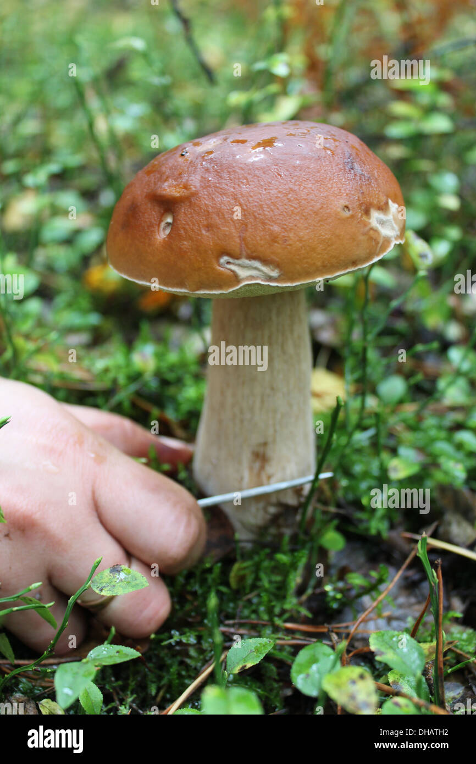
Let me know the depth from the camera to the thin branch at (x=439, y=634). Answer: 19.0 centimetres
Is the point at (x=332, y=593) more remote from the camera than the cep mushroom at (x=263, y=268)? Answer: Yes
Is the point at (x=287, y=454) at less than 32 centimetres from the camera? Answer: Yes
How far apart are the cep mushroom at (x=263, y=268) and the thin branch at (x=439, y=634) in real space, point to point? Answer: 11.1 centimetres
